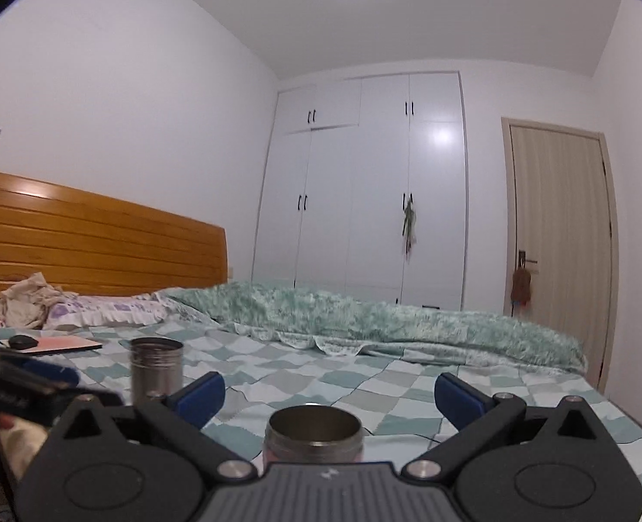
### Need the farther of point x=324, y=90 and the green quilt at pixel x=373, y=319 from the camera.
point x=324, y=90

### What is the depth value of point x=413, y=153?
232 cm

### How far does the wooden headboard at pixel x=105, y=255 lie from the point of view of this shot?
138 cm

### is point x=460, y=103 further away than 440 cm from cam
Return a boolean.
false

### I'd like to know the distance between the wooden headboard at pixel x=105, y=255 and point x=205, y=236.
84 cm

### I need to know: is point x=372, y=308 over 73 cm from the camera? Return a boolean.
true

